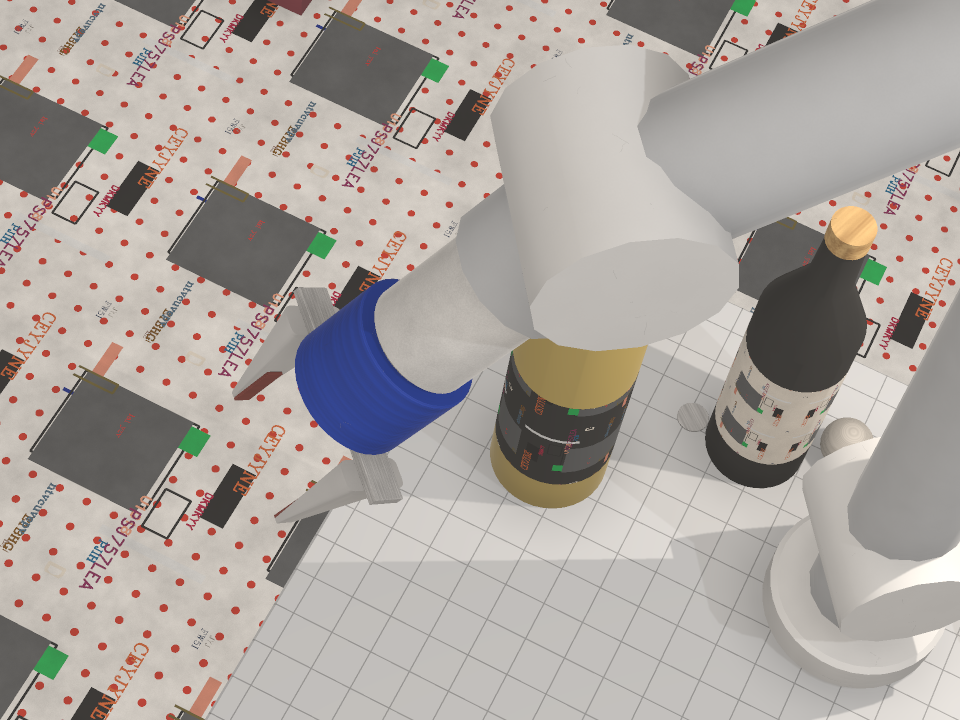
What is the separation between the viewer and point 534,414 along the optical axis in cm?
145.8

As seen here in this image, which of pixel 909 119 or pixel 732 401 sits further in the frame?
pixel 732 401

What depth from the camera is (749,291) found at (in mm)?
2703

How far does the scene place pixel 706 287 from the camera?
0.992m

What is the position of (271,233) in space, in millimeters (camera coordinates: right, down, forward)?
(-261, -159, 2676)

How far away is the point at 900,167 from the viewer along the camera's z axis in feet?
3.156

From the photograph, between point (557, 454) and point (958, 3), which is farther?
point (557, 454)

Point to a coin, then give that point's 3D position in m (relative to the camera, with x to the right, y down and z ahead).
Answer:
[692,417], at (0.161, 0.043, 1.614)

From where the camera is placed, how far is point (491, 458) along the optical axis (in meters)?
1.578

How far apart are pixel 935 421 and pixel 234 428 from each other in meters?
1.402

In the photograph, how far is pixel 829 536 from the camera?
1.435 m

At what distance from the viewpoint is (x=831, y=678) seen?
151.0 cm

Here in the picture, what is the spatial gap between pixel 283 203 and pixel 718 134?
1.782 meters

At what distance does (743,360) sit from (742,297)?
1.223 metres

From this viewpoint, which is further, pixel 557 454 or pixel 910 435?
pixel 557 454

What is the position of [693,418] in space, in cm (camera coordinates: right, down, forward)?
(16.1, 4.4, 161.4)

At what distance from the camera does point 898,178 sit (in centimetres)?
281.3

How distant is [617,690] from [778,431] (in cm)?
21.5
